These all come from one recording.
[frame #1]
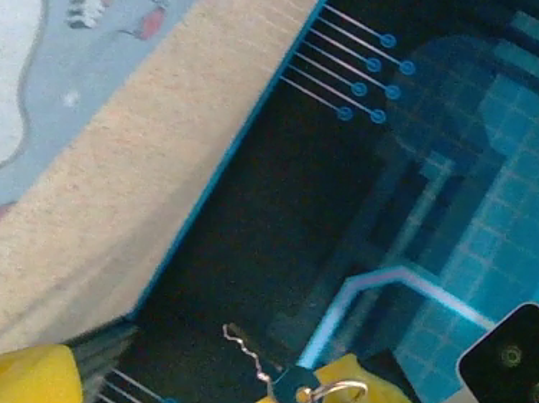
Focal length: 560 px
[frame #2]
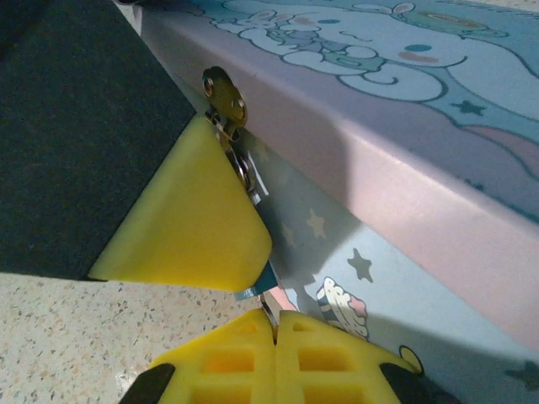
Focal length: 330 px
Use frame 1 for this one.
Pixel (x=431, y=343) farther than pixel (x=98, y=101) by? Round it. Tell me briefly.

The gap is 0.50m.

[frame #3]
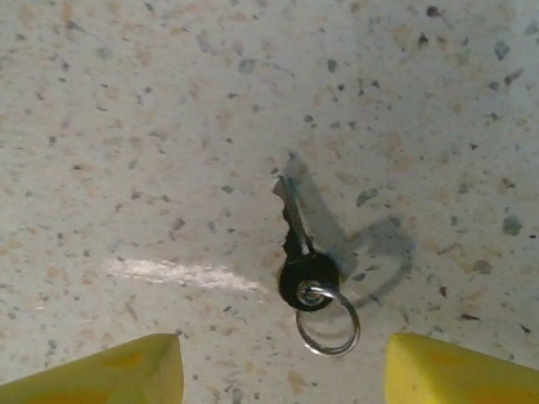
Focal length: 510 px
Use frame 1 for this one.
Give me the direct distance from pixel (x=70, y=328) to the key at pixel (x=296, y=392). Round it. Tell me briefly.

approx 0.43m

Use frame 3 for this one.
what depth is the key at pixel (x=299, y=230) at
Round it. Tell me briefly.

0.11m.

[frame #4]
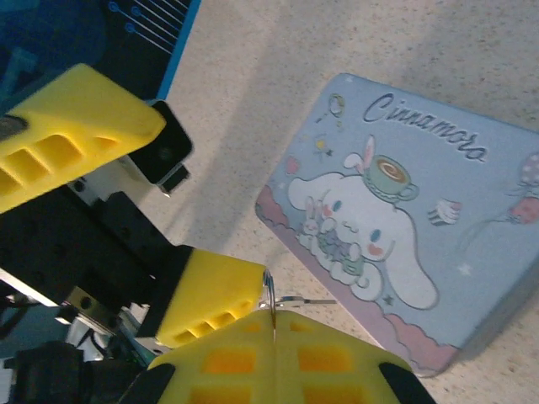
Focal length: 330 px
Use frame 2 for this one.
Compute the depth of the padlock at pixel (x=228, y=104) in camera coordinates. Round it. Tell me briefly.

Somewhere near 0.07m.

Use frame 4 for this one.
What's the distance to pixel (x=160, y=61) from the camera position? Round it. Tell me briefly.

It's about 0.73m away.

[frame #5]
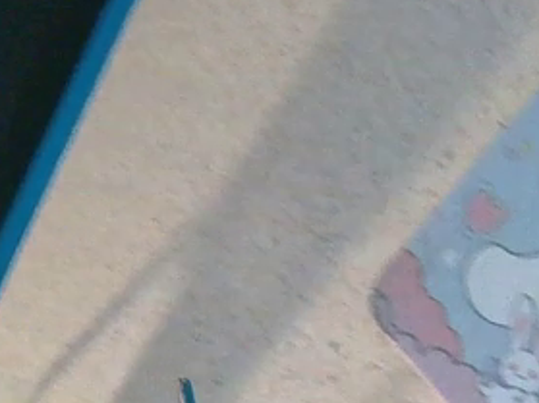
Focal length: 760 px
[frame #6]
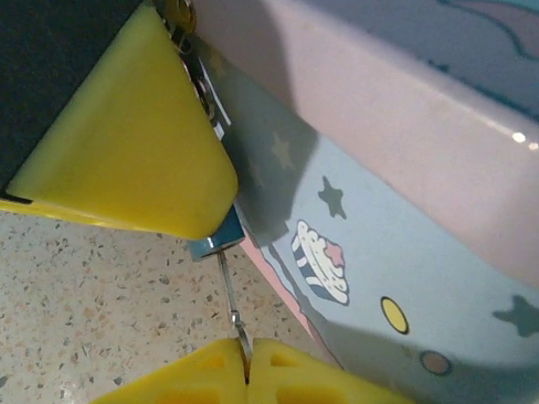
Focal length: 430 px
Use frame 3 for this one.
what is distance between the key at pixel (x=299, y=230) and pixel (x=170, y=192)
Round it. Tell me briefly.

Roughly 0.03m in a straight line.

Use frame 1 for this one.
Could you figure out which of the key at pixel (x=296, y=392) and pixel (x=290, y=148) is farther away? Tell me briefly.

pixel (x=290, y=148)

